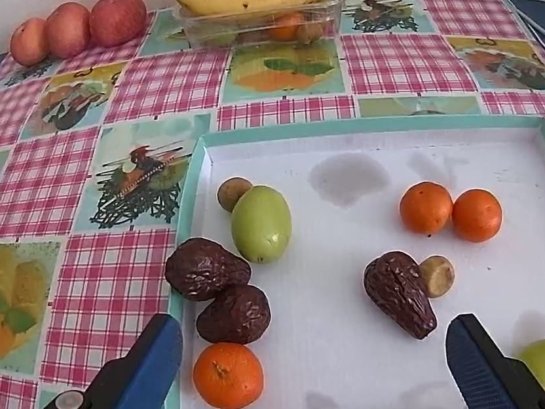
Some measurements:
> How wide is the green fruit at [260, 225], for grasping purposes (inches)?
1.5 inches.
